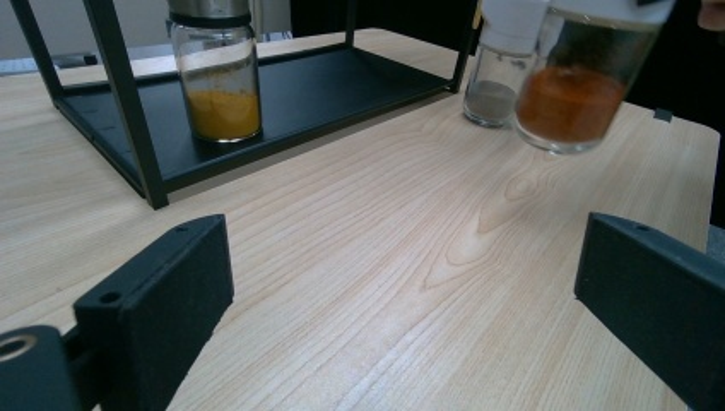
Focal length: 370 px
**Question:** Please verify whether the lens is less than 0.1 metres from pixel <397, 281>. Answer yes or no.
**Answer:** No

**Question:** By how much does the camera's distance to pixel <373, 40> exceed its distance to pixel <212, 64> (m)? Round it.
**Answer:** 0.43

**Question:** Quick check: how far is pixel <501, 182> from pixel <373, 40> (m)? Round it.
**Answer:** 0.48

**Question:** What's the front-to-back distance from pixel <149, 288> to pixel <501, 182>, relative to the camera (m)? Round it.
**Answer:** 0.28

